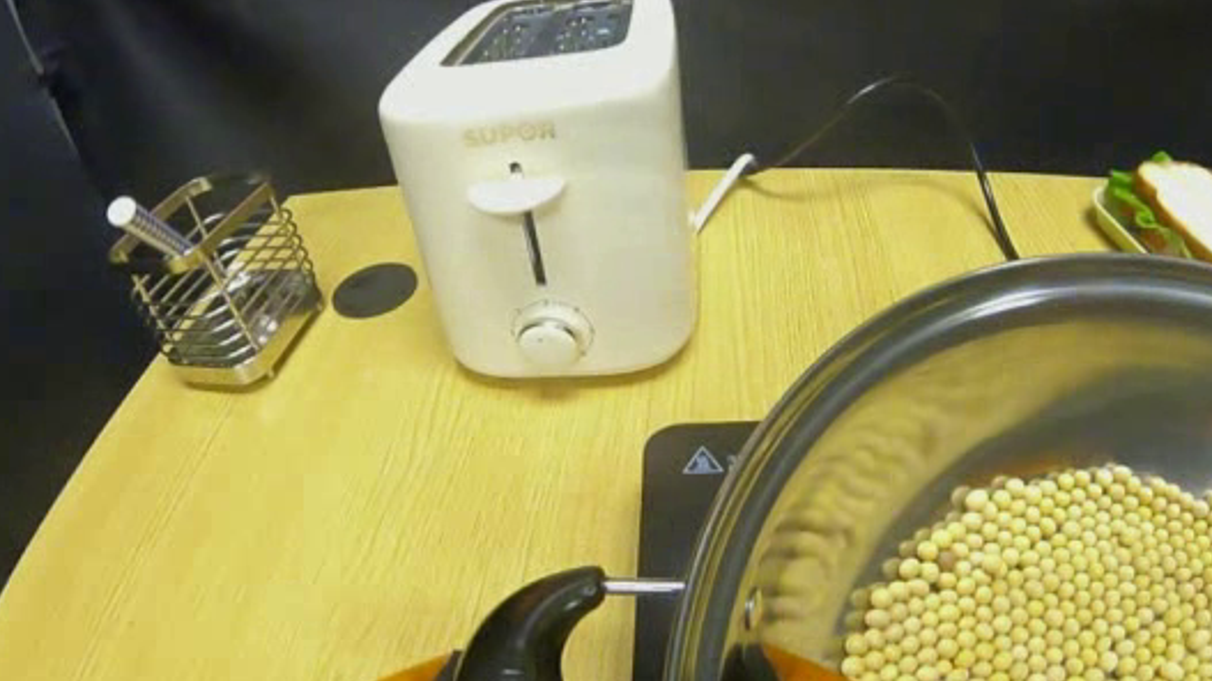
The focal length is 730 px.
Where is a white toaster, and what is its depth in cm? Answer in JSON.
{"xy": [527, 111], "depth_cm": 24.0}
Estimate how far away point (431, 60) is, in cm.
27.6
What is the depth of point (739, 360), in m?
0.340
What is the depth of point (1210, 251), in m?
0.324
